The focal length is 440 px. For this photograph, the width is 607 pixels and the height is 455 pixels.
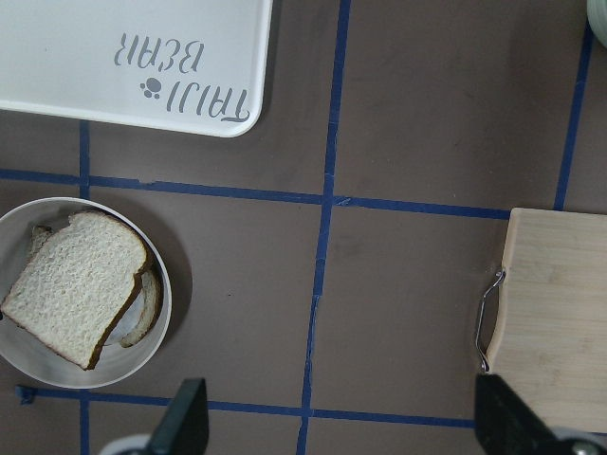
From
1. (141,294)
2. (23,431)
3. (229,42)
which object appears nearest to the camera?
(229,42)

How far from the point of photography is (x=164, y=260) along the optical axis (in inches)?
18.15

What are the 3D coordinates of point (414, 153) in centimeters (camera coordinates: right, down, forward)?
(10.6, -7.2, 44.1)

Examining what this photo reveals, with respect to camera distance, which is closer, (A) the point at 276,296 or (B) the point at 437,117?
(B) the point at 437,117

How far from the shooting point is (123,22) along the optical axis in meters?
0.414

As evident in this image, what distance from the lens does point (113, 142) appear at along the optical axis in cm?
43.7

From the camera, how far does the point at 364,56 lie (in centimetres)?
42.4

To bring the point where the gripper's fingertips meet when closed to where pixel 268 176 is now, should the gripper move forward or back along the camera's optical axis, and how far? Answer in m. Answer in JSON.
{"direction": "forward", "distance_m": 0.284}

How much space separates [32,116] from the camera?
431mm

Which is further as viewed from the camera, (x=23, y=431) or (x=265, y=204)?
(x=23, y=431)

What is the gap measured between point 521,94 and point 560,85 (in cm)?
3.9

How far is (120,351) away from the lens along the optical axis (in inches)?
18.53

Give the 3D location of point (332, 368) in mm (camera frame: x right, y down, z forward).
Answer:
(26, 158, 482)

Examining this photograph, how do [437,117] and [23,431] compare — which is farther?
[23,431]

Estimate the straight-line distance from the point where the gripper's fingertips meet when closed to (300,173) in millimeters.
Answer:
306

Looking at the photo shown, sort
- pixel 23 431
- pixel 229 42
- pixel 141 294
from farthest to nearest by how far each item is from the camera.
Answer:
pixel 23 431 > pixel 141 294 > pixel 229 42

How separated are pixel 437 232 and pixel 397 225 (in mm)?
43

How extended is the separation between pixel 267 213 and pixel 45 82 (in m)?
0.250

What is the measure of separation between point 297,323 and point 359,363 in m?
0.083

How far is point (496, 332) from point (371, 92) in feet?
0.928

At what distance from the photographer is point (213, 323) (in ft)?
1.551

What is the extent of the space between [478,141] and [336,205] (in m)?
0.156

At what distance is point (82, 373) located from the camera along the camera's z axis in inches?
18.39

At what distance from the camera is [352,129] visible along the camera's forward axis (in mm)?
436

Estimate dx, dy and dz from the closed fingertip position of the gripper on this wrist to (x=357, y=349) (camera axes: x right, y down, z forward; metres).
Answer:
(0.041, 0.076, 0.319)

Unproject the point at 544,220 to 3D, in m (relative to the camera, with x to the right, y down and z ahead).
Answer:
(0.238, -0.004, 0.441)

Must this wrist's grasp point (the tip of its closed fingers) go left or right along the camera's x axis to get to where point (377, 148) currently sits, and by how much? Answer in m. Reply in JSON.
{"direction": "right", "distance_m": 0.058}
